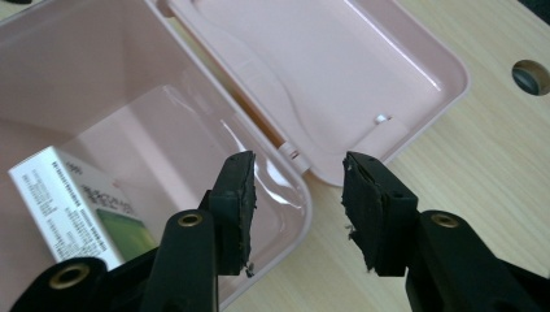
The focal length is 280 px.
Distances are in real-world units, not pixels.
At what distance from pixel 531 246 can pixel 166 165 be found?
36.9 centimetres

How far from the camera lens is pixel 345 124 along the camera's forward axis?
20.6 centimetres

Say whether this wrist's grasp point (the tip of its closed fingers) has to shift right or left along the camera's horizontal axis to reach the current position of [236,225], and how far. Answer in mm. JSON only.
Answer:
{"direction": "left", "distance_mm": 19}

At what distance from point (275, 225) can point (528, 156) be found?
0.939 ft

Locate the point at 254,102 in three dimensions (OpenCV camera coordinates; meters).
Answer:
(-0.012, -0.033, 0.173)

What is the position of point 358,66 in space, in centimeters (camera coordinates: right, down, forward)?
(6.8, -7.1, 22.7)

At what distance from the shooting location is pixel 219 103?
0.19 meters

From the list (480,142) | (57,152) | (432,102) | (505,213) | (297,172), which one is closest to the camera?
(297,172)

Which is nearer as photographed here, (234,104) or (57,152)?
(234,104)

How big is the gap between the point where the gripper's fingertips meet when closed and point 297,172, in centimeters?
4.2

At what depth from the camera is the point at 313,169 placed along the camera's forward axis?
0.16 m

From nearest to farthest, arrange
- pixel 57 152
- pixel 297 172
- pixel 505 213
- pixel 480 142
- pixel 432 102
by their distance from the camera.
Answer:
1. pixel 297 172
2. pixel 57 152
3. pixel 432 102
4. pixel 505 213
5. pixel 480 142

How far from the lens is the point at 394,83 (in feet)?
0.74

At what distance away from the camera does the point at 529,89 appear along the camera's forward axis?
338mm

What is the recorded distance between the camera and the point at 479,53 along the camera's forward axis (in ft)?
1.13

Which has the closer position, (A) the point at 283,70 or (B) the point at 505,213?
(A) the point at 283,70

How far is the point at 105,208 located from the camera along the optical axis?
0.20 meters

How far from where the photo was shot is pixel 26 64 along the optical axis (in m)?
0.20

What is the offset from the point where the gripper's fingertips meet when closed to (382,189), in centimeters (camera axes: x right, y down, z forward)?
(2.0, 0.3, -3.6)

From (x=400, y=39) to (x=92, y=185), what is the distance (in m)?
0.27

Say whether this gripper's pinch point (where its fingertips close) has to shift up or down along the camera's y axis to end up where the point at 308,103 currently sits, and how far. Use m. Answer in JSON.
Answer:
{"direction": "up", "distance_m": 0.045}

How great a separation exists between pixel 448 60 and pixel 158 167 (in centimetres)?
27.2

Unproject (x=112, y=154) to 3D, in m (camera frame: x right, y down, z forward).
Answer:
(-0.162, -0.002, 0.281)

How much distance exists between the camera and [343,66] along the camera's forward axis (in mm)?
225

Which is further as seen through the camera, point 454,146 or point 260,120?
point 454,146

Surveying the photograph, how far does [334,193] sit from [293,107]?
0.12 m

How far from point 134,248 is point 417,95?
24.2 centimetres
